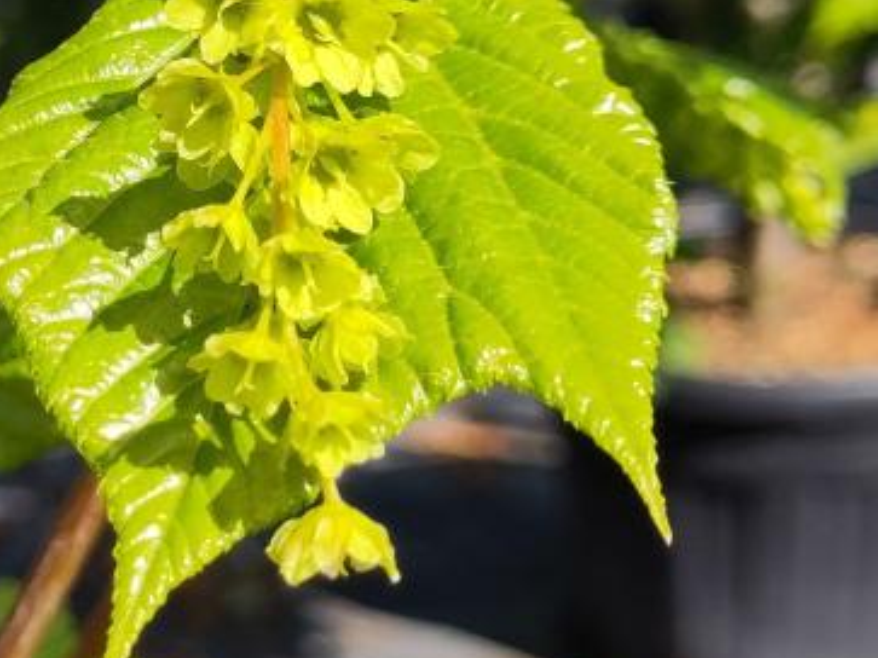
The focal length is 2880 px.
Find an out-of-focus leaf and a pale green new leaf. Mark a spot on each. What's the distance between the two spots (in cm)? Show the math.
Out-of-focus leaf: pixel (736, 131), depth ≈ 35.7 cm
Pale green new leaf: pixel (465, 310), depth ≈ 23.3 cm
Difference in the image plane ≈ 4.1 cm
Depth difference = 35.7 - 23.3 = 12.4 cm
Total distance = √(difference in the image plane² + depth difference²) = √(4.1² + 12.4²) = 13.1 cm
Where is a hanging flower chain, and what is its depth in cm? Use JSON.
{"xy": [310, 146], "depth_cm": 23.0}
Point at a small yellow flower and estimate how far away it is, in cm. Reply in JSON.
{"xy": [332, 545], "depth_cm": 23.2}
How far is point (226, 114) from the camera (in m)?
0.23
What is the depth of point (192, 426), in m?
0.23
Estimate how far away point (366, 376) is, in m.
0.23
